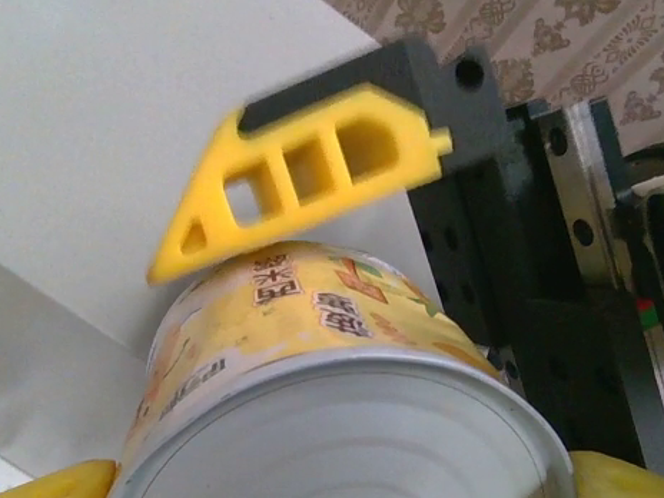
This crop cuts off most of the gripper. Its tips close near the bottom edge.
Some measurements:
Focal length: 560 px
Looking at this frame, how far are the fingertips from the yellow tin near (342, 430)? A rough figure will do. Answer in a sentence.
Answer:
The yellow tin near (342, 430) sits 2 cm from the gripper's fingertips.
